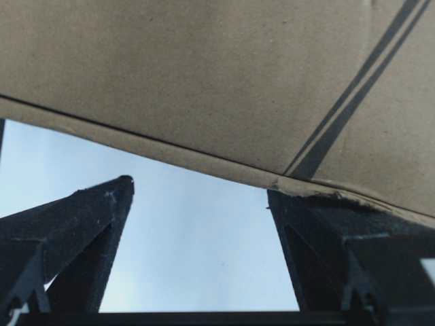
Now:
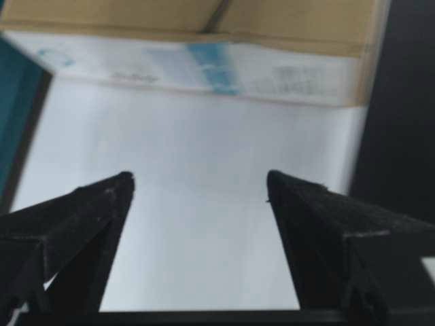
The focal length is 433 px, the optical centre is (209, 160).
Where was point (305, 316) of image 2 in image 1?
on the gripper
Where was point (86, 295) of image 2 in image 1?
on the gripper
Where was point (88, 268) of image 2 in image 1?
on the gripper
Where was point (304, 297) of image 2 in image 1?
on the gripper
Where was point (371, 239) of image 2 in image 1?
on the gripper
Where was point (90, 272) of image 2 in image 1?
on the gripper
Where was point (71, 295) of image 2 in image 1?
on the gripper
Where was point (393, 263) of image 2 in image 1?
on the gripper
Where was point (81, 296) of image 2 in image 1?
on the gripper
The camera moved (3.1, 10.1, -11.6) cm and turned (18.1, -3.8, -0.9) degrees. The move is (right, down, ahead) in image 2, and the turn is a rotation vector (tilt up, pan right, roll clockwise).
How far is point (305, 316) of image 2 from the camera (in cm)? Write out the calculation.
In image 1: it moves with the camera, so can't triangulate
Depth by eye ≈ 8.4 cm
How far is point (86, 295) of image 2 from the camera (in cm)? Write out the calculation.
In image 1: it moves with the camera, so can't triangulate
Depth by eye ≈ 12.4 cm
